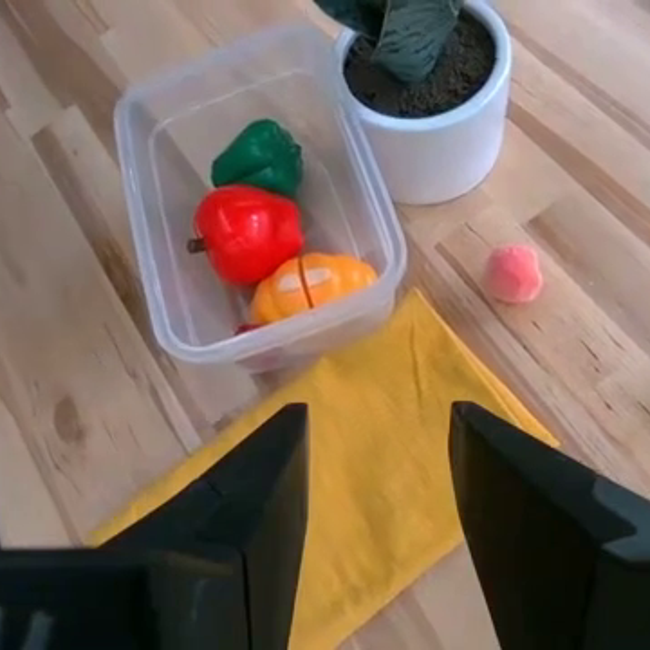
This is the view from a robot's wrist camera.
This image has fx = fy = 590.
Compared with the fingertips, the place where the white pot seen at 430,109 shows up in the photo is higher.
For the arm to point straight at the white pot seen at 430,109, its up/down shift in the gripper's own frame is 0.055 meters up.
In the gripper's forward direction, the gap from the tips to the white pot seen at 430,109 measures 0.223 meters.
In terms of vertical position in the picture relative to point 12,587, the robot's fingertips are further up.
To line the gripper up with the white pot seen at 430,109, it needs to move 0.039 meters to the right.
